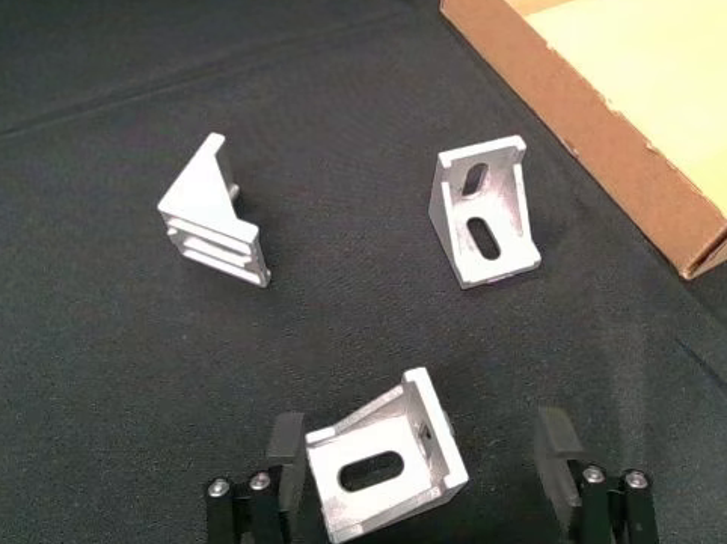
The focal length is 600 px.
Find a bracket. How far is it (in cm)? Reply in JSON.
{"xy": [382, 481], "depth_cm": 19.8}
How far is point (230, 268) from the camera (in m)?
0.235
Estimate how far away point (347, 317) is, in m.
0.235
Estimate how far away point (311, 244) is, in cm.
25.2
